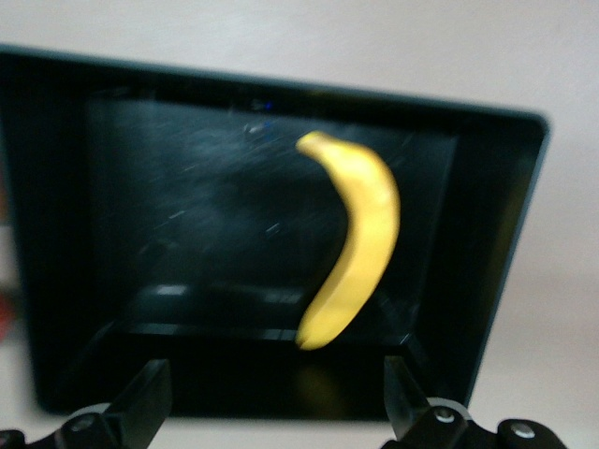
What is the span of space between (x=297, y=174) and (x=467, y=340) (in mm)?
192

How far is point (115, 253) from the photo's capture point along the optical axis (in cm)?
31.9

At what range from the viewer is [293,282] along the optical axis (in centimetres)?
34.2

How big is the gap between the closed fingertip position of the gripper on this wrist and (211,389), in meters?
0.151

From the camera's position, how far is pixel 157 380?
0.137m

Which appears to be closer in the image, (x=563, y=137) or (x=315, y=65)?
(x=315, y=65)

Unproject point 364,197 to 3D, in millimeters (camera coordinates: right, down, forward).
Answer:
(49, -24, 284)

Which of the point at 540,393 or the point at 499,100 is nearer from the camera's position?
the point at 499,100

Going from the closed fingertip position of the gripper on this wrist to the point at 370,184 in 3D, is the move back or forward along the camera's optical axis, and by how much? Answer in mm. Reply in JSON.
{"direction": "forward", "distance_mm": 117}

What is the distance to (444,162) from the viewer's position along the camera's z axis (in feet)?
1.039

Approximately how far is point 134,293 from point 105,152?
12.8cm

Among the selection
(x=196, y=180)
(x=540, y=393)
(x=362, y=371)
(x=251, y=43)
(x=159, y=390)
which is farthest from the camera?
(x=540, y=393)

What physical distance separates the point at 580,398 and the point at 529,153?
357mm

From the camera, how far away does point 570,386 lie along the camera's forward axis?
413mm

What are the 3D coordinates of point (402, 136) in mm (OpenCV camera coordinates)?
(85, -78, 307)

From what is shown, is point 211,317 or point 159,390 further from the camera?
point 211,317

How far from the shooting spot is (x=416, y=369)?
34.0 cm

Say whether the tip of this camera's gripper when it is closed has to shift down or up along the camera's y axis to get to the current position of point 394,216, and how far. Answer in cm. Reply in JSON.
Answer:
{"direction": "up", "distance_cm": 7.2}

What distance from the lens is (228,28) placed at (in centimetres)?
27.3

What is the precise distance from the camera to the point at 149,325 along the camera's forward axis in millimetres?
341

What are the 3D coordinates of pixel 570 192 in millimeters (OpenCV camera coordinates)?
(252, -34, 337)

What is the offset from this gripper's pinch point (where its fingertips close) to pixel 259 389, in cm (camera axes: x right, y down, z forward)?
(-2.4, 6.8, 12.8)

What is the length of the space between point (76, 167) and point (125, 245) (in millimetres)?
79

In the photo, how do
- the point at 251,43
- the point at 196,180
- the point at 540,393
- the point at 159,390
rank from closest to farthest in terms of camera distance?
1. the point at 159,390
2. the point at 251,43
3. the point at 196,180
4. the point at 540,393

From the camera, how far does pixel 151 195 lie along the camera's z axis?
1.005 feet

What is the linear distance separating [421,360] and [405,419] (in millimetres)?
250

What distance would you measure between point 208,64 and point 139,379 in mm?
238
